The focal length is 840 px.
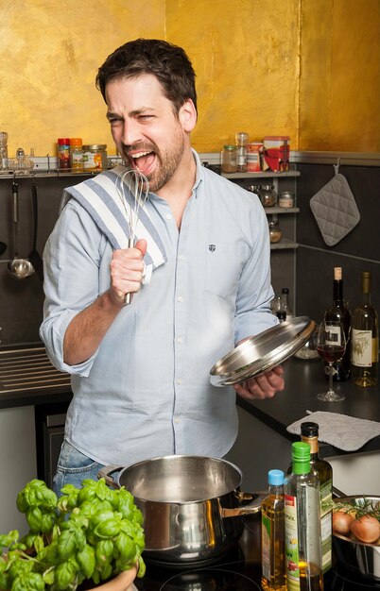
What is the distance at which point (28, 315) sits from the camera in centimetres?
307

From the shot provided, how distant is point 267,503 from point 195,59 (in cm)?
235

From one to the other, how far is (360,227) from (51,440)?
1299 millimetres

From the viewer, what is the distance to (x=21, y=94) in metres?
2.98

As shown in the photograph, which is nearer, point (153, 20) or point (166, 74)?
point (166, 74)

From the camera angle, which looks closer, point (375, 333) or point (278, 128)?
point (375, 333)

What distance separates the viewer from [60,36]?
3008 mm

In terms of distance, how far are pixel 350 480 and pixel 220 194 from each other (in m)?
0.83

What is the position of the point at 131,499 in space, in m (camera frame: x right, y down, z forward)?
(-0.07, 0.25, 1.04)

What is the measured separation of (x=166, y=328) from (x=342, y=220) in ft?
4.71

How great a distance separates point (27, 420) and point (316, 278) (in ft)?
4.27

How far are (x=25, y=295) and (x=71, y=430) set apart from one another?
1292 mm

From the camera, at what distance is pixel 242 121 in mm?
3316

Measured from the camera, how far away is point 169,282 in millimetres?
1812

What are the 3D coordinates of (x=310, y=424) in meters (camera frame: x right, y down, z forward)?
(0.17, 0.18, 1.19)

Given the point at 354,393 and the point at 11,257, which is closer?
the point at 354,393

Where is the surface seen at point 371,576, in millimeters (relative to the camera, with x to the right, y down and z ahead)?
(265, 410, 1220)

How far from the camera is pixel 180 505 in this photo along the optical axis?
47.2 inches

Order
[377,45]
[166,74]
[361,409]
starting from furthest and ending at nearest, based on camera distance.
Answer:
[377,45] > [361,409] > [166,74]

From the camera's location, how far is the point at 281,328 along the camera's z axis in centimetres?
163

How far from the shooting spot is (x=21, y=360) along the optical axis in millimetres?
2934

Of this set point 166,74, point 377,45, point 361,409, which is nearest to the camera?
point 166,74

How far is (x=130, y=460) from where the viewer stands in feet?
5.95
